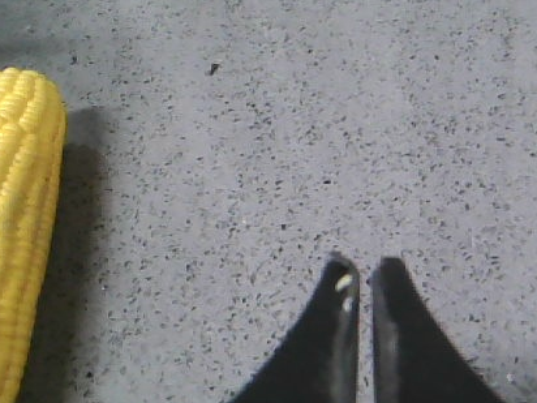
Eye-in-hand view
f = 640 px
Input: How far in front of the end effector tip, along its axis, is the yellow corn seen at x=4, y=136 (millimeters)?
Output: About 132 millimeters.
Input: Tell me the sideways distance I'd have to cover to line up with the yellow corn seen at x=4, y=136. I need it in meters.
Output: Left: 0.136 meters.
